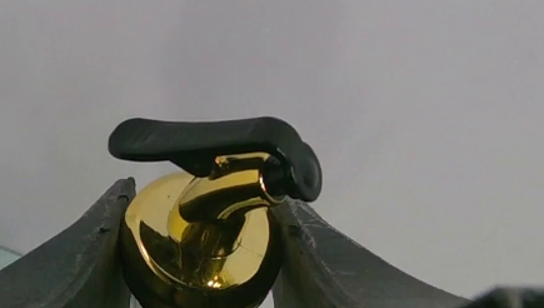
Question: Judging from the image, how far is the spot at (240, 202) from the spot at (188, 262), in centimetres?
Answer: 1.8

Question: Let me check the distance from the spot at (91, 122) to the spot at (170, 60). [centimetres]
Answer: 8.6

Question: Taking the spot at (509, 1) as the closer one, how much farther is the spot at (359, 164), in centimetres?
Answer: 8.8

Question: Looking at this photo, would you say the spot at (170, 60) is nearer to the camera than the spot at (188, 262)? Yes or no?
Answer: no

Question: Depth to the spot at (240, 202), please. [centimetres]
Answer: 10.7

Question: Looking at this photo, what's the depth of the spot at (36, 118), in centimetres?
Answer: 35.3

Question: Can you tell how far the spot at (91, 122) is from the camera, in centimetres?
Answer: 34.5

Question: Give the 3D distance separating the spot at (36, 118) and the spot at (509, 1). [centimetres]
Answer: 28.9

